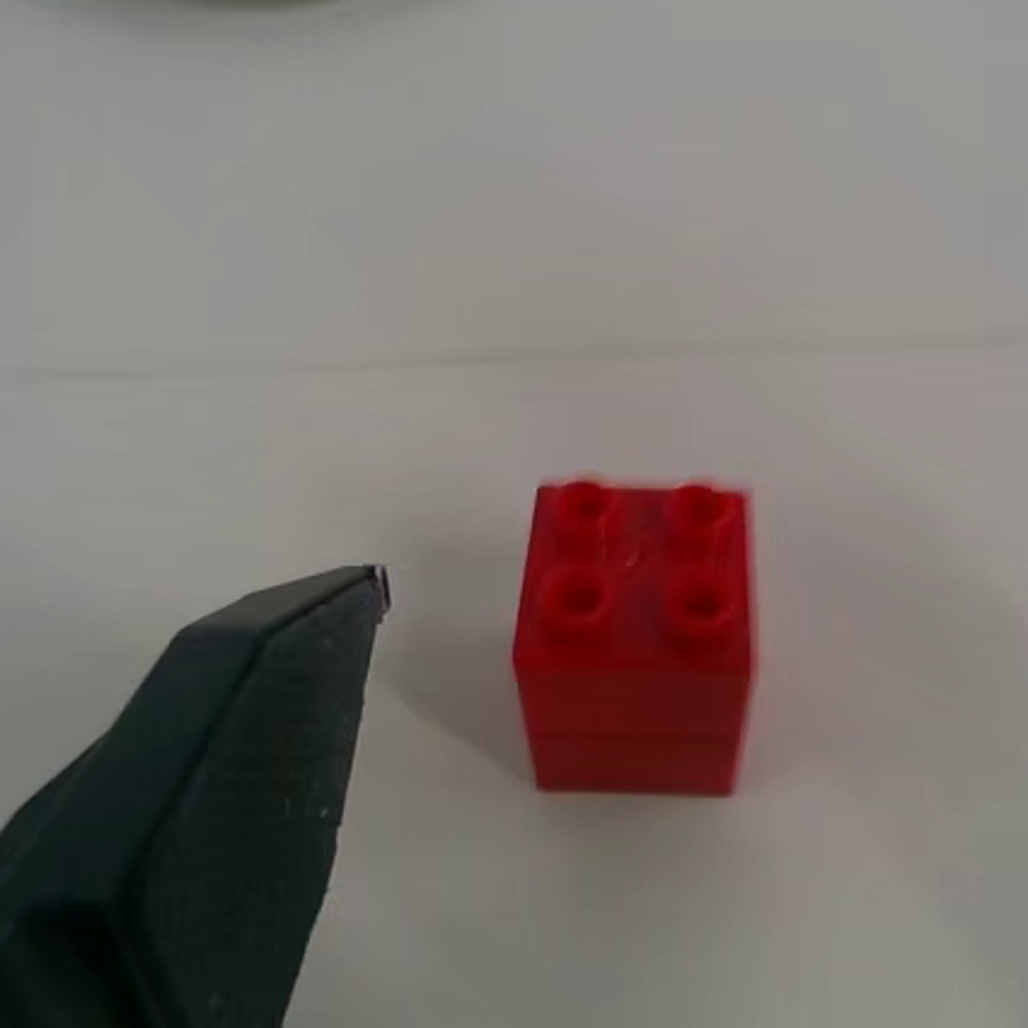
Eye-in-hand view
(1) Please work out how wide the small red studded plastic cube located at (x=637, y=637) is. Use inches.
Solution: About 1.2 in
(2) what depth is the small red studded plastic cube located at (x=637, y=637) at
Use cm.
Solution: About 12.8 cm
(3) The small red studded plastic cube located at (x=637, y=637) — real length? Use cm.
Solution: About 4.8 cm
